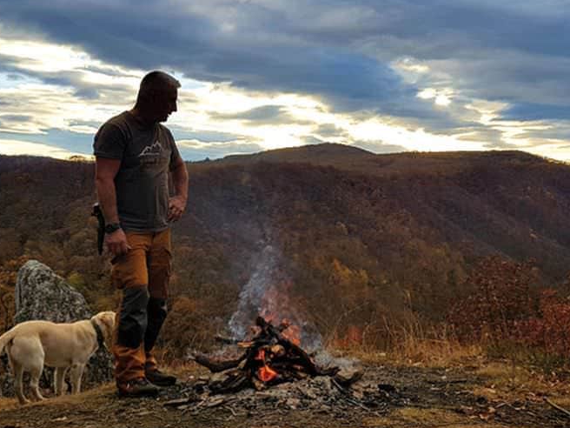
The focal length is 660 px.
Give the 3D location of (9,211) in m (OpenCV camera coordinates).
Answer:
(-11.30, -0.09, 26.74)

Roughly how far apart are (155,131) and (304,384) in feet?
8.27

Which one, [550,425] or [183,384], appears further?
[183,384]

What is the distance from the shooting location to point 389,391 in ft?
19.7

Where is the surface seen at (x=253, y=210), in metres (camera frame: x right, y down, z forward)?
(-1.43, -0.18, 29.49)

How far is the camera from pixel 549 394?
19.5 feet

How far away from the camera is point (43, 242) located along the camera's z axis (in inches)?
880

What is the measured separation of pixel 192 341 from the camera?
1364 centimetres

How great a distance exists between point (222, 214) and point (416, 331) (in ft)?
60.7

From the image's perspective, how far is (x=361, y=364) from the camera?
316 inches

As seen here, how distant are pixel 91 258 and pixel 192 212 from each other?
826cm

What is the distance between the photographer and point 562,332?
25.0 ft

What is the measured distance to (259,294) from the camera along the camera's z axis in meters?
19.5

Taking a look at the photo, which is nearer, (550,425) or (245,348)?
(550,425)

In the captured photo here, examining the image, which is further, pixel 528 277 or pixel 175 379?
pixel 528 277

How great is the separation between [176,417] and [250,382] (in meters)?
0.76

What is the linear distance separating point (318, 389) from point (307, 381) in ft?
0.46

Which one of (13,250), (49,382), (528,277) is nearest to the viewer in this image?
(49,382)

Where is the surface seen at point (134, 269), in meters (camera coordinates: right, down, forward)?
(-1.27, 0.47, 5.51)

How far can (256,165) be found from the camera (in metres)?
35.6

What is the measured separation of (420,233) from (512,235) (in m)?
7.27

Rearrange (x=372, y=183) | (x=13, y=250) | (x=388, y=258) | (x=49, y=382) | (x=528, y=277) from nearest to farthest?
1. (x=49, y=382)
2. (x=528, y=277)
3. (x=13, y=250)
4. (x=388, y=258)
5. (x=372, y=183)

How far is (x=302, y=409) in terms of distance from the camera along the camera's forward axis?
5.13 metres
